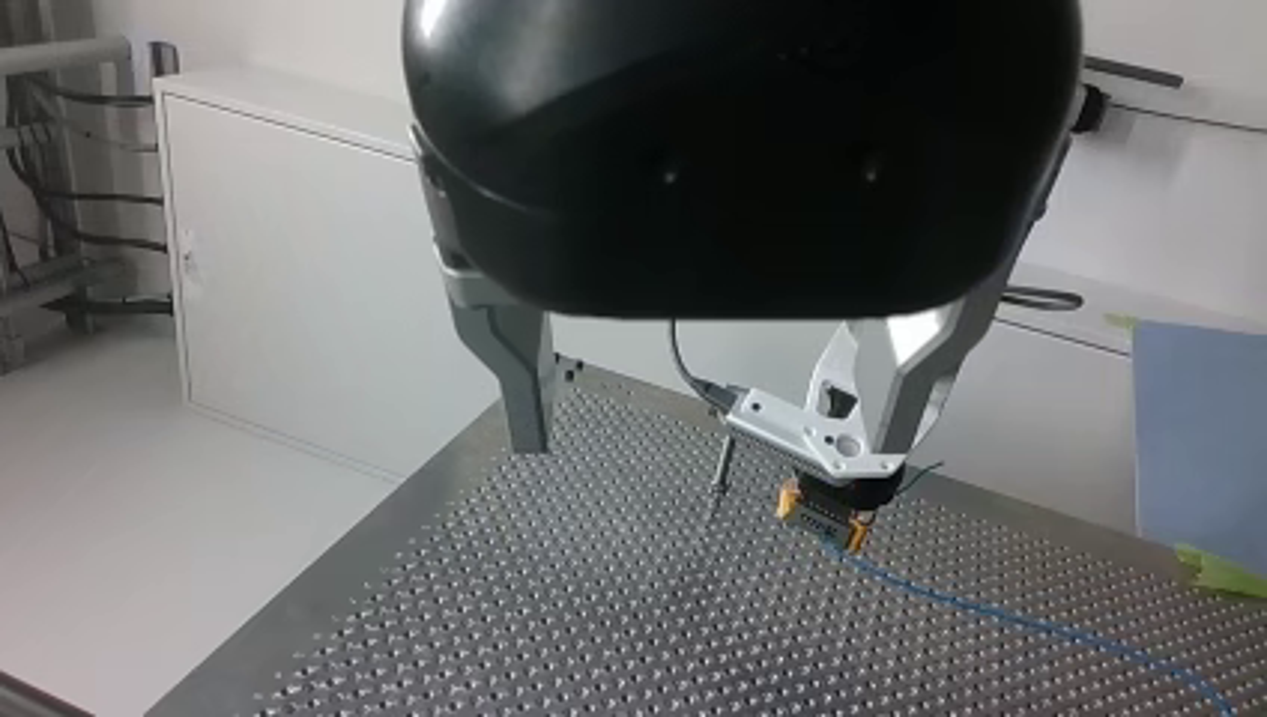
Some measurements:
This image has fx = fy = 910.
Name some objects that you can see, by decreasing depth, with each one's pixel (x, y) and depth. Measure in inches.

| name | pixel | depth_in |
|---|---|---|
| white cabinet | [312, 294] | 69.5 |
| blue panel | [1199, 392] | 50.4 |
| orange black connector | [841, 515] | 25.1 |

